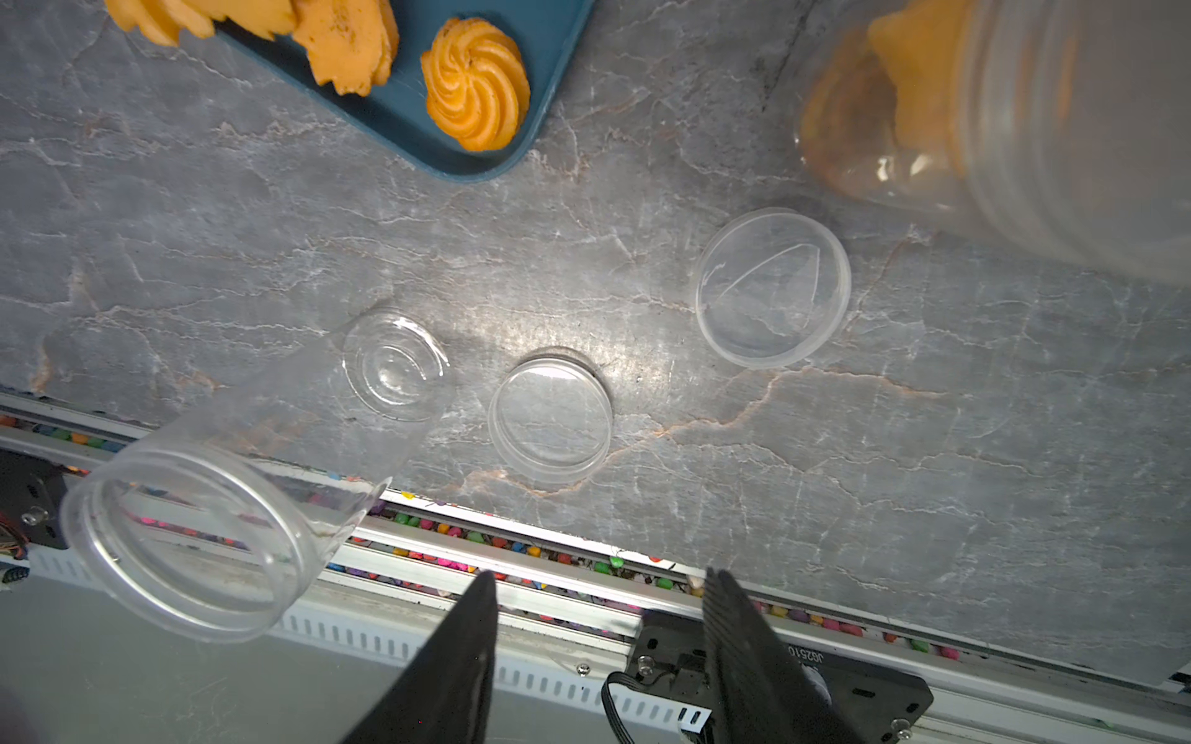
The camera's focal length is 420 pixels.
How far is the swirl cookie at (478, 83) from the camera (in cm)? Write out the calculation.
Physical size ≈ 3.8 cm
Opposite edges: (427, 89), (526, 78)
Size in the image = √((526 - 427)² + (89 - 78)²) = 100 px
Distance from the camera = focal length · physical size / size in the image = 420 · 3.8 / 100 = 16.0 cm
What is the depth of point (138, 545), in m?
0.127
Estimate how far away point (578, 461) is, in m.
0.237
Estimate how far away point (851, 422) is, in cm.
21.1
